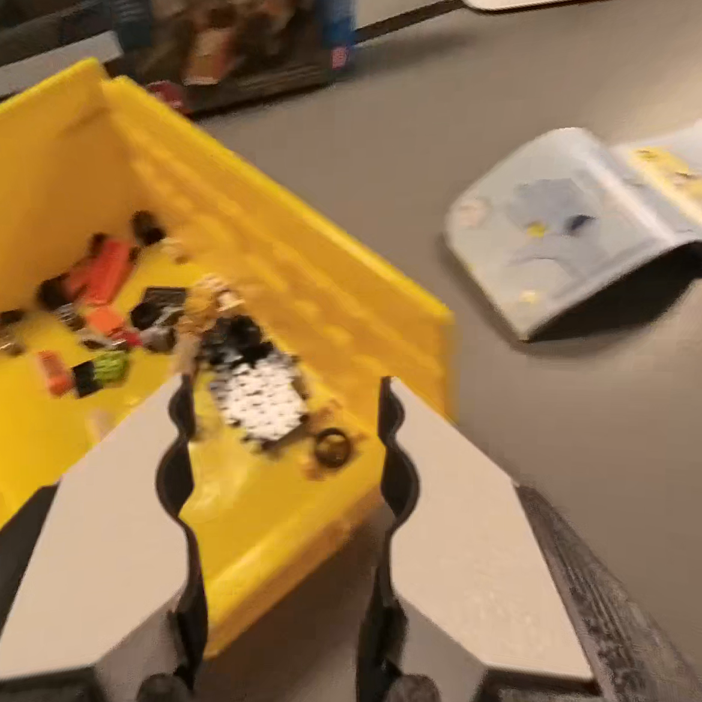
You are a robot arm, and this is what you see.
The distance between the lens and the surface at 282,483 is 24.1 centimetres.
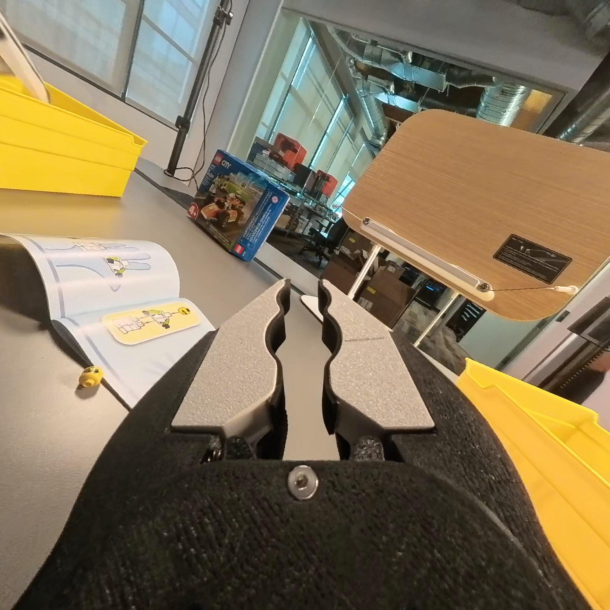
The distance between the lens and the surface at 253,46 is 282.3 centimetres.
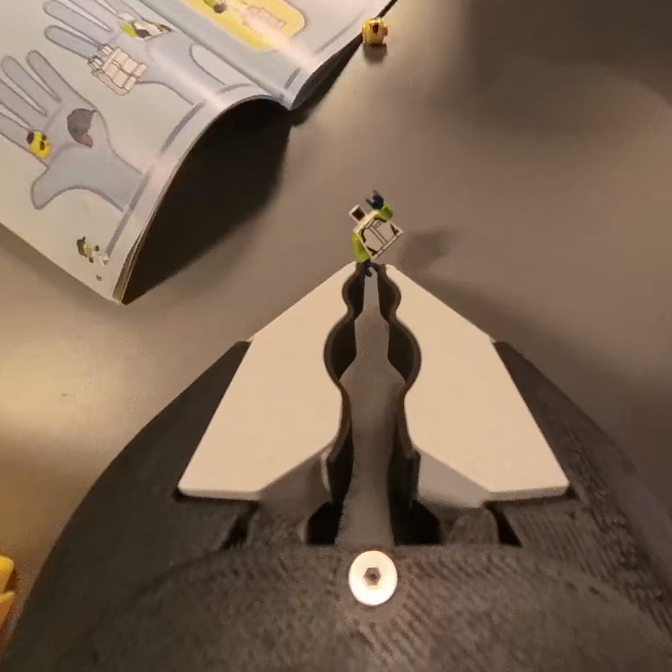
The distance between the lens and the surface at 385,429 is 16.3 centimetres.
